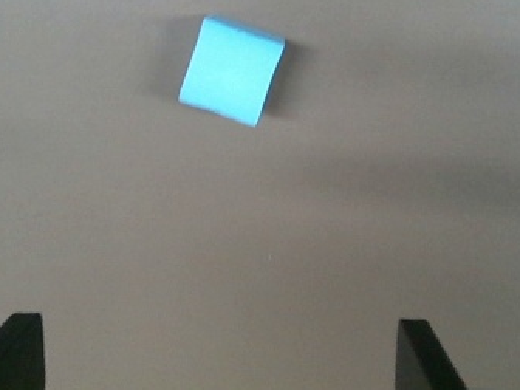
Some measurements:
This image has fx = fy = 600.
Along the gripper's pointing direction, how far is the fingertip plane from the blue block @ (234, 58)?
26.4 cm
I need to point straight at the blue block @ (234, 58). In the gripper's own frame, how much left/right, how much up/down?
left by 0.7 cm, up by 8.7 cm
